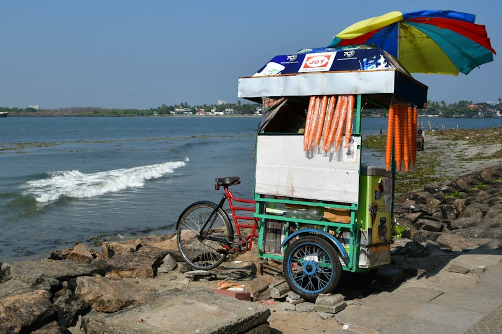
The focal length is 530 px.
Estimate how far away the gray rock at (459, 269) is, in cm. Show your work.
Edges: (446, 267), (470, 271)
True span ≈ 33.2 cm
Span in the image = √((470 - 446)² + (271 - 267)²) = 24 px
Distance from the camera = focal length · true span / span in the image = 530 · 33.2 / 24 = 733.2 cm
